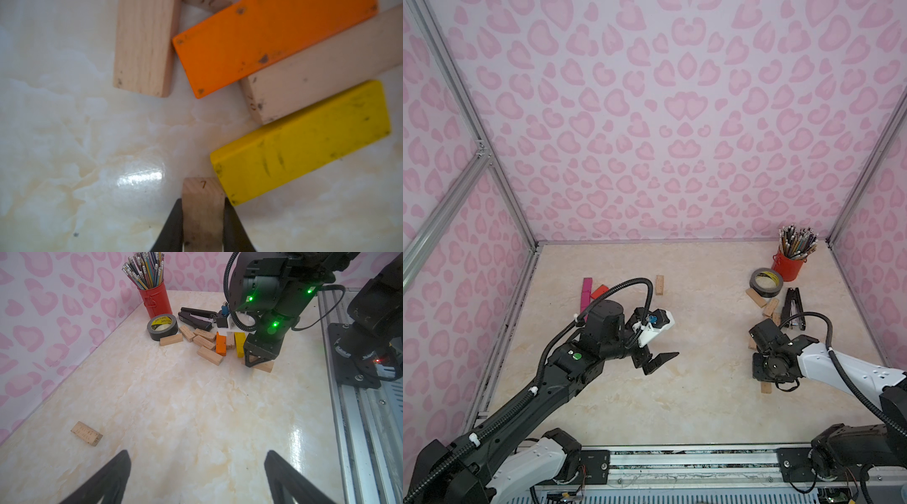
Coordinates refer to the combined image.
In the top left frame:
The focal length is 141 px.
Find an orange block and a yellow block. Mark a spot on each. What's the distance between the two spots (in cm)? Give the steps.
Orange block: at (261, 39), depth ≈ 6.4 cm
Yellow block: at (305, 142), depth ≈ 7.3 cm
Difference in the image plane ≈ 5.2 cm
Depth difference = 7.3 - 6.4 = 0.9 cm
Straight-line distance = sqrt(difference in the image plane^2 + depth difference^2) = sqrt(5.2^2 + 0.9^2) = 5.3 cm
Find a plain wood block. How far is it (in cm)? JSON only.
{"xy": [203, 187], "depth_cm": 8.4}
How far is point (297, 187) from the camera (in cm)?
9.6
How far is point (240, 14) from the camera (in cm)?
6.3
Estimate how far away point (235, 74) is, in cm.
6.8
